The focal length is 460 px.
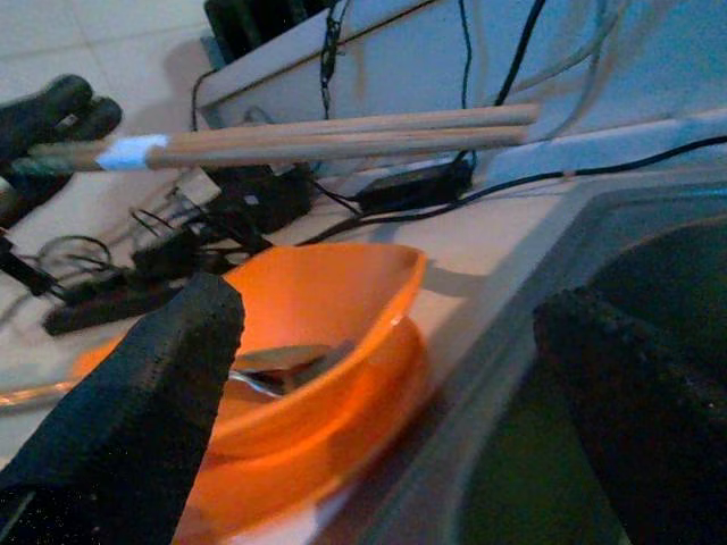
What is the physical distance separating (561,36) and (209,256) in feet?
1.362

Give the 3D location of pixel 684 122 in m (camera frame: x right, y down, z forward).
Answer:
(0.261, -0.116, 0.367)

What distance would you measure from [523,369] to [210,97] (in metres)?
0.727

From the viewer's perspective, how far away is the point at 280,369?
0.255 meters

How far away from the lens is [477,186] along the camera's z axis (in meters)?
0.493

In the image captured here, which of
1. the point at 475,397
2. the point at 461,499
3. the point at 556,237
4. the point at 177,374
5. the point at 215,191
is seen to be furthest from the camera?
the point at 215,191

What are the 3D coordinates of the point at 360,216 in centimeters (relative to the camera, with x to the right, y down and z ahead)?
(-0.3, -5.7, 54.2)

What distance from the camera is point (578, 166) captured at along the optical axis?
0.429 metres

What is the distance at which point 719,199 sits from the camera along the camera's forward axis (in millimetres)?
310

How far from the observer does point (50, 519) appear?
0.049 metres

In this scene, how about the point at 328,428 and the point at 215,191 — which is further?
the point at 215,191

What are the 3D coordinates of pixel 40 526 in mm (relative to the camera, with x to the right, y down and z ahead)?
(-34, 28, 48)

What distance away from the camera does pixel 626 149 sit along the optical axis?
0.399 meters

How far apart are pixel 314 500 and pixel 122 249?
64.0 cm

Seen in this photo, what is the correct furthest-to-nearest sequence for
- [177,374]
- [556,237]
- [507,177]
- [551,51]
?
[507,177] → [551,51] → [556,237] → [177,374]

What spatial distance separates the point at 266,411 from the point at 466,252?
0.833ft

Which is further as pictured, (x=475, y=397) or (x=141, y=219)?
(x=141, y=219)

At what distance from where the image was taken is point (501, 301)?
293 mm

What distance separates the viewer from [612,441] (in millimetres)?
75

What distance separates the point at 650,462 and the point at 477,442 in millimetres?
139

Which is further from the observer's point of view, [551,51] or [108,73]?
[108,73]

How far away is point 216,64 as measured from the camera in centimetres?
81.6

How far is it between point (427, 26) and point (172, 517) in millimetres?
479
